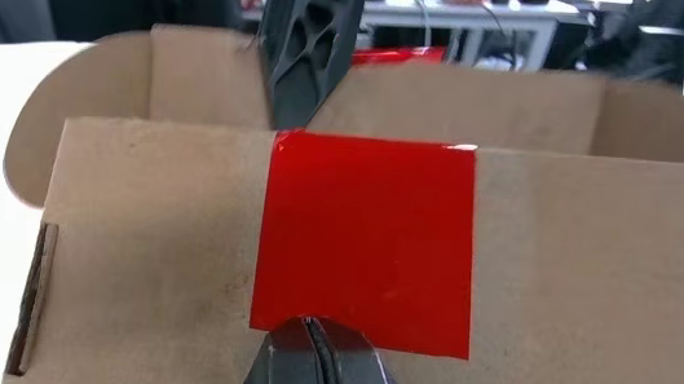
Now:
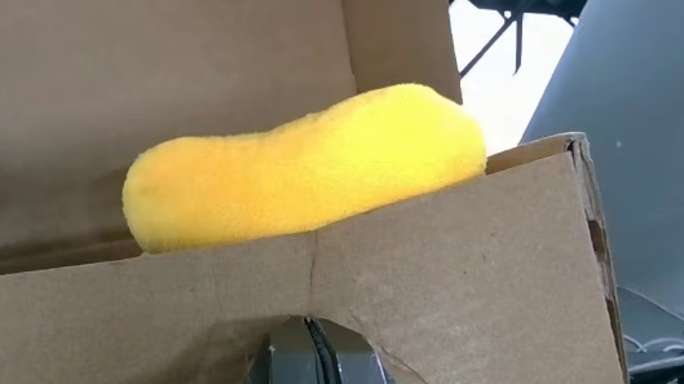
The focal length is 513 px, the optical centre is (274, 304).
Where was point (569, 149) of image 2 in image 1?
out of view
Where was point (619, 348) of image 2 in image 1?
out of view
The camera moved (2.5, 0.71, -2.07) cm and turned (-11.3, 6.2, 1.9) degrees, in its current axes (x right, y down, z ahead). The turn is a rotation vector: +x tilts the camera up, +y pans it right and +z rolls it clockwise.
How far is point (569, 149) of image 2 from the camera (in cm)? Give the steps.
Match in image 1: out of view, so can't triangulate
Estimated depth ≈ 12.7 cm
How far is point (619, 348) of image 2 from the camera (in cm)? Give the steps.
Match in image 1: out of view, so can't triangulate
Estimated depth ≈ 12.9 cm
